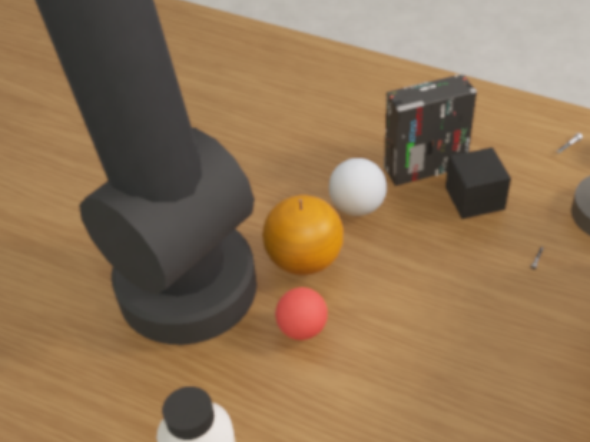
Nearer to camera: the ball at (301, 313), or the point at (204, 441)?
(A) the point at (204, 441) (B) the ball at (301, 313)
A
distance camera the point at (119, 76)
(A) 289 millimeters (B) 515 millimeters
B
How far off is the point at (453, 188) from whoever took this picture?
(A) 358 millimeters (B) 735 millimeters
B
